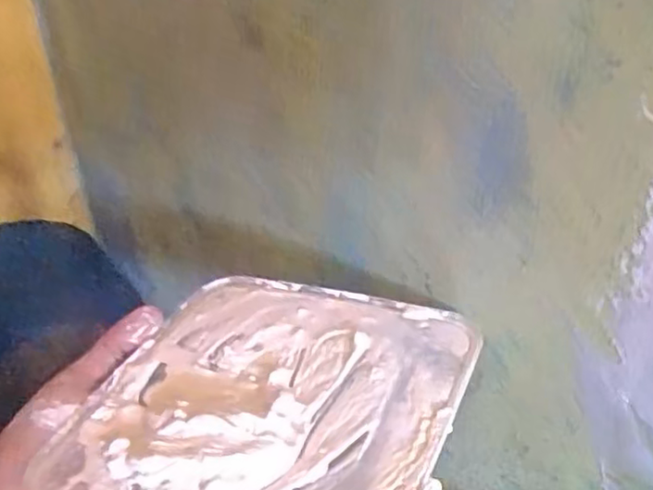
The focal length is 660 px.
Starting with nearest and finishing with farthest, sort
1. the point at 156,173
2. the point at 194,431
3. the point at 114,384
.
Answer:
the point at 194,431, the point at 114,384, the point at 156,173

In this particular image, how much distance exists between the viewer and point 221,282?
1.250ft

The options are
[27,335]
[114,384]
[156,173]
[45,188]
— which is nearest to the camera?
[114,384]

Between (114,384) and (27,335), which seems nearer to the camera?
(114,384)

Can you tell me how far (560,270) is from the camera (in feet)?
0.88

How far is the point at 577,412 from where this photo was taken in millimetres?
278

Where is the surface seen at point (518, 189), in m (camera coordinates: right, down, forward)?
(0.082, -0.023, 0.281)

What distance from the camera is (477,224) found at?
30.8 cm

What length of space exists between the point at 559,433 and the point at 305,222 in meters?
0.23

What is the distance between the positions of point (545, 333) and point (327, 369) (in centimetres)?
10.2

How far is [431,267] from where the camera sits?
34.8 centimetres

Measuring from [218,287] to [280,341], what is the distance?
0.07m

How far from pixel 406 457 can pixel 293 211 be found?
239 mm

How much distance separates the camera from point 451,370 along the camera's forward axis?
0.968ft

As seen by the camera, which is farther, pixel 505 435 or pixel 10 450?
pixel 505 435

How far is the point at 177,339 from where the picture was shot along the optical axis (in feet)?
1.13

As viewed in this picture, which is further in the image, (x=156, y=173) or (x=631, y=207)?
(x=156, y=173)

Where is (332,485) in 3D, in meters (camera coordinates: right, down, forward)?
(0.002, 0.095, 0.250)

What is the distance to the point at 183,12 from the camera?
20.90 inches

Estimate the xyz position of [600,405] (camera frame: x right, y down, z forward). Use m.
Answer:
(0.115, 0.067, 0.264)

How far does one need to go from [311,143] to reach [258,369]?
0.534ft

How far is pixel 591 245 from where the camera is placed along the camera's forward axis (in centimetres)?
25.2

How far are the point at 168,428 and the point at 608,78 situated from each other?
21.9 cm
